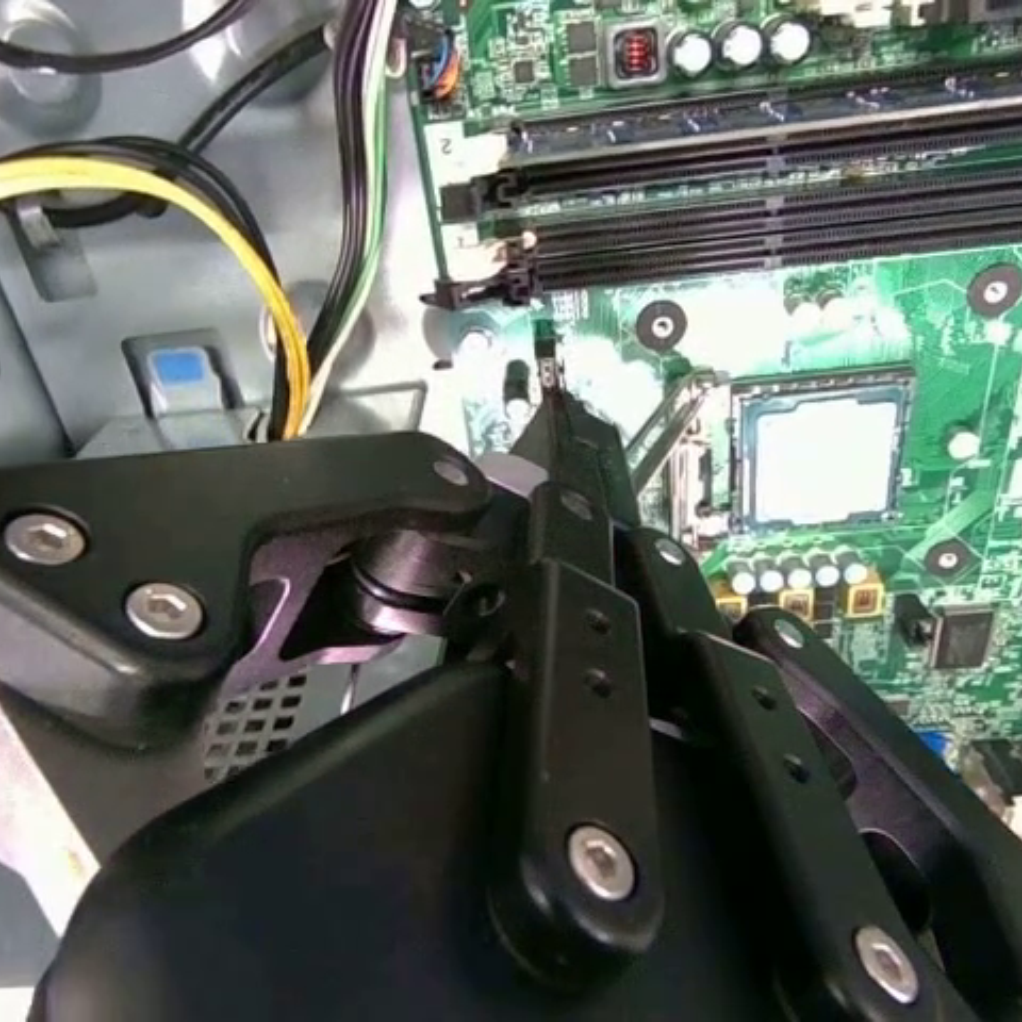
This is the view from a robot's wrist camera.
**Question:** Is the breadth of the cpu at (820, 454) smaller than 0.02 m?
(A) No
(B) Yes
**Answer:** (A) No

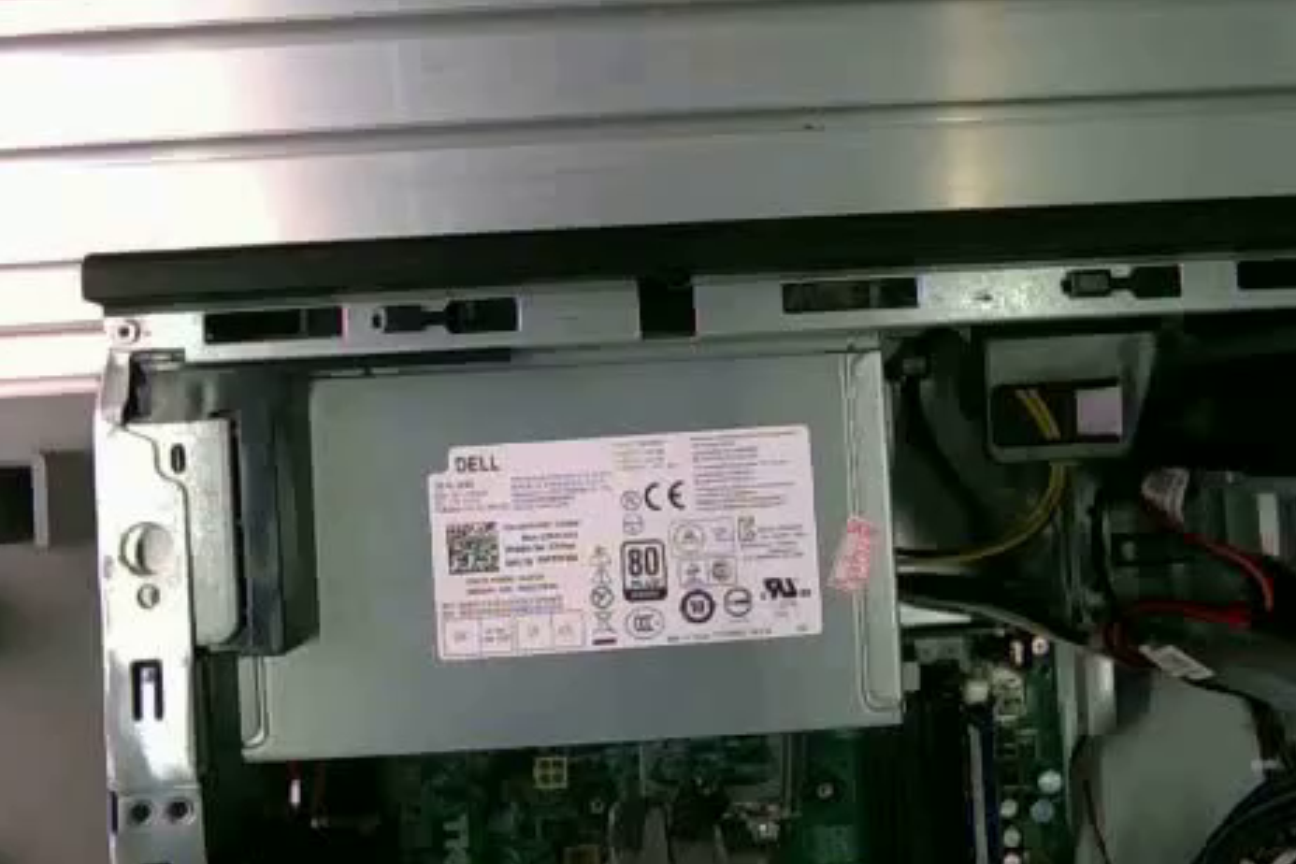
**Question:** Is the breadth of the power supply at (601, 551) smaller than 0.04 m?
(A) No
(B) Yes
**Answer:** (A) No

